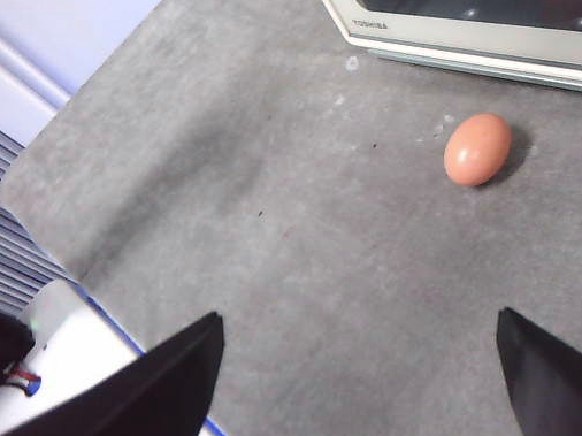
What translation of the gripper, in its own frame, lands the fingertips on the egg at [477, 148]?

Right by 8.3 centimetres, down by 2.5 centimetres, forward by 25.0 centimetres.

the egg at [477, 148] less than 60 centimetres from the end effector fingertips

Yep.

